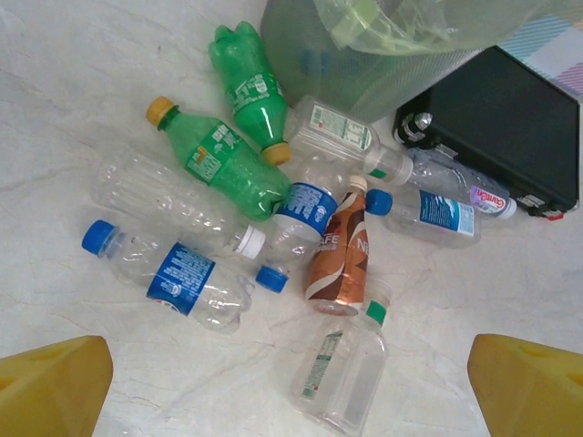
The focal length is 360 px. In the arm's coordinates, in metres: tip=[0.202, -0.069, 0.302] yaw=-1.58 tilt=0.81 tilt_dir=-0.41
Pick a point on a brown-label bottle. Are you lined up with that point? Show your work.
Brown-label bottle: at (334, 291)
Going straight down, the gripper lands at: (174, 330)
Offset right in the picture ~ 0.143 m
Offset up in the picture ~ 0.036 m
Picture right, in the arm's axes = (cos(yaw), sin(yaw)) = (cos(-1.58), sin(-1.58)) = (-0.009, -1.000)
Picture up, in the arm's axes = (-sin(yaw), cos(yaw)) = (1.000, -0.009)
Move = offset right * picture right + offset up * picture up = 0.143 * (-0.009, -1.000) + 0.036 * (1.000, -0.009) = (0.035, -0.143) m
New position = tip + move = (0.202, -0.069) + (0.035, -0.143) = (0.237, -0.212) m
Length of the move = sqrt(0.035**2 + (-0.143)**2) = 0.147 m
Lined up (within 0.02 m)? 0.147 >= 0.02, so no
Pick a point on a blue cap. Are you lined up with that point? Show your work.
Blue cap: at (379, 200)
Going straight down, the gripper lands at: (174, 330)
Offset right in the picture ~ 0.217 m
Offset up in the picture ~ 0.145 m
Picture right, in the arm's axes = (cos(yaw), sin(yaw)) = (cos(-1.58), sin(-1.58)) = (-0.009, -1.000)
Picture up, in the arm's axes = (-sin(yaw), cos(yaw)) = (1.000, -0.009)
Move = offset right * picture right + offset up * picture up = 0.217 * (-0.009, -1.000) + 0.145 * (1.000, -0.009) = (0.143, -0.218) m
New position = tip + move = (0.202, -0.069) + (0.143, -0.218) = (0.345, -0.287) m
Length of the move = sqrt(0.143**2 + (-0.218)**2) = 0.261 m
Lined up (within 0.02 m)? 0.261 >= 0.02, so no
